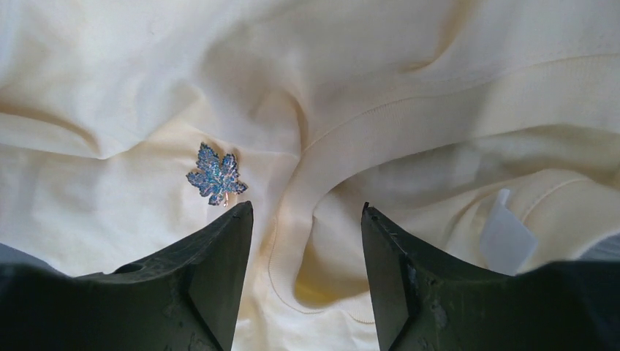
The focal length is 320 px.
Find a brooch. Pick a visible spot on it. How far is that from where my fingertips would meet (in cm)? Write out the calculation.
Where the fingertips would meet: at (305, 212), depth ≈ 14.9 cm
Brooch: at (217, 176), depth ≈ 19.2 cm
Ahead = object depth − fingertip depth = 19.2 − 14.9 = 4.3 cm
Right of the fingertips ≈ -5.4 cm
Down from the fingertips ≈ -1.7 cm
Straight-line distance = √(ahead² + right² + down²) = √(4.3² + (-5.4)² + (-1.7)²) = 7.1 cm
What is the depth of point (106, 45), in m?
0.167
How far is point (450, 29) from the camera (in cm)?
11.9
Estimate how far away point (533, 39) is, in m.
0.112
